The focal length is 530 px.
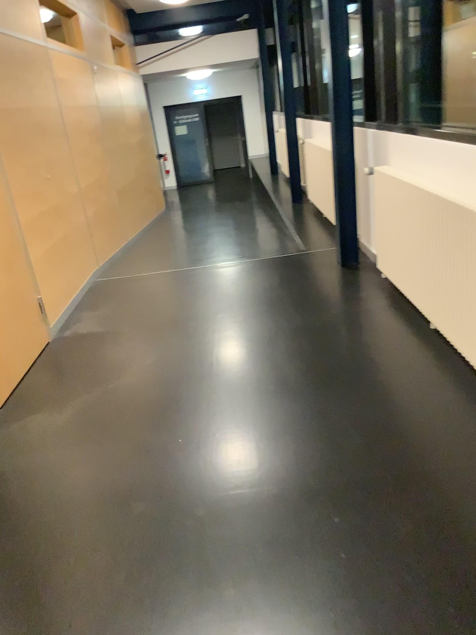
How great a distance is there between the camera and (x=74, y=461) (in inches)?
92.8

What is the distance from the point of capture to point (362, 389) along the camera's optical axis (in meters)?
2.60

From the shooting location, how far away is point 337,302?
12.1 ft

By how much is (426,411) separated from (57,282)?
292 cm

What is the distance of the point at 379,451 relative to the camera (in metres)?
2.14

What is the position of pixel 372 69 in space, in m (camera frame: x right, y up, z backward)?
(1.06, 1.89, -4.14)

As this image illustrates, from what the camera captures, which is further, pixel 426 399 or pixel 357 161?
pixel 357 161

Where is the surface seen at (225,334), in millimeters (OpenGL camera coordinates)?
(-73, -157, -3416)

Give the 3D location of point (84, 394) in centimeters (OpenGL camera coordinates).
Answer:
(-85, -47, -293)

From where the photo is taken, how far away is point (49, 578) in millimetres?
1754

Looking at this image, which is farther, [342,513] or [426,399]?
[426,399]

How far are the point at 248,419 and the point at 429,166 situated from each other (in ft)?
5.67

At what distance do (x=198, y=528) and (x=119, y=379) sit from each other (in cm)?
134

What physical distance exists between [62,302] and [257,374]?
2.01m

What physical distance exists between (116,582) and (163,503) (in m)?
0.37

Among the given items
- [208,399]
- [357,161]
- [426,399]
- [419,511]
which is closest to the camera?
[419,511]

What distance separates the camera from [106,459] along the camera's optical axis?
2350mm

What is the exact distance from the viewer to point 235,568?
1.70 meters

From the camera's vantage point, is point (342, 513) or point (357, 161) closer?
point (342, 513)

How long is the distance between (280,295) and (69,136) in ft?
8.51

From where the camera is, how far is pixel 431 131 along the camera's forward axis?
291 centimetres

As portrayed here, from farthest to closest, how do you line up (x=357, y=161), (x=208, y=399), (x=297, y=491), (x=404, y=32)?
(x=357, y=161) > (x=404, y=32) > (x=208, y=399) > (x=297, y=491)

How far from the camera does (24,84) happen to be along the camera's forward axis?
3.93m
